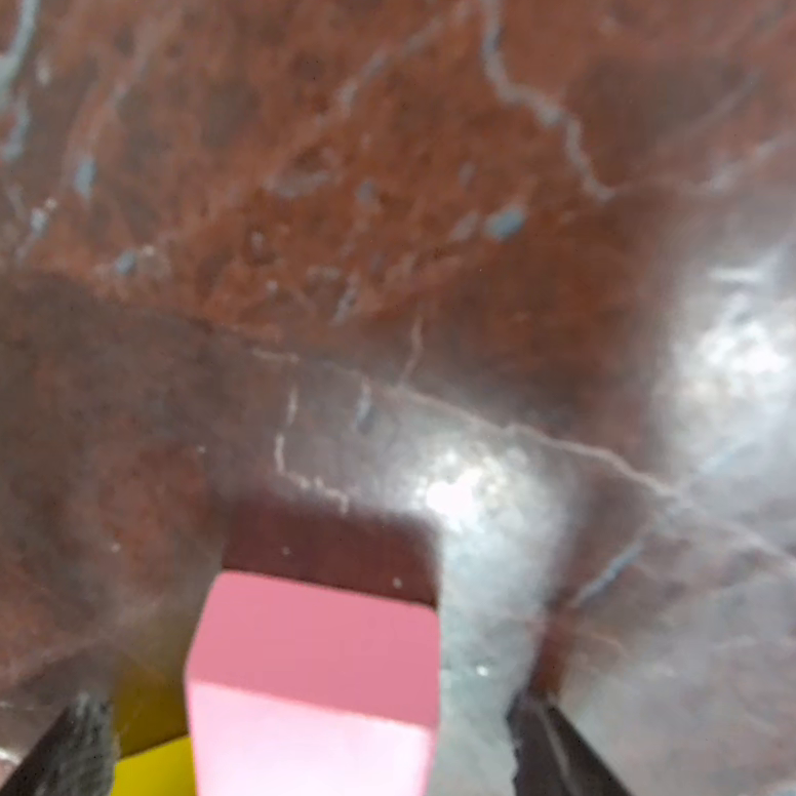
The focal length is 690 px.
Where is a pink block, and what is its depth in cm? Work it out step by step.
Location: (311, 671)
Endpoints: (192, 741), (425, 785)
Apparent size = sqrt((425 - 192)^2 + (785 - 741)^2) = 237 px
True size: about 2.9 cm
Distance = focal length * true size / apparent size = 690 * 2.9 / 237 = 8.4 cm
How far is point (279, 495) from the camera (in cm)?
8.2
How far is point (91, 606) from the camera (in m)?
0.100
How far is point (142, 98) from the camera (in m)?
0.061
